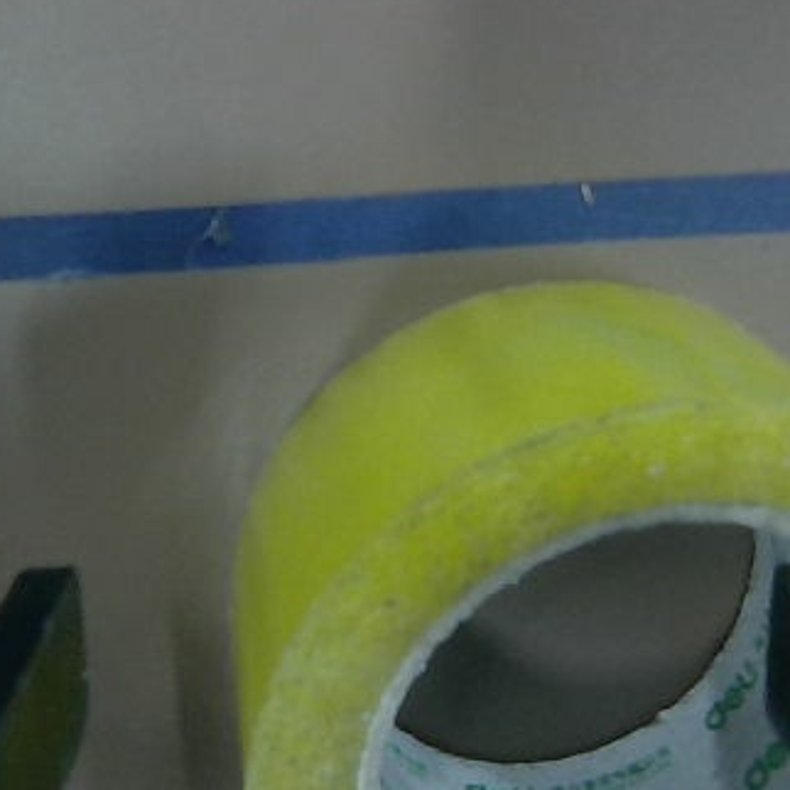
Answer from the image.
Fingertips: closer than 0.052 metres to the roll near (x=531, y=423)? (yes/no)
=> Yes
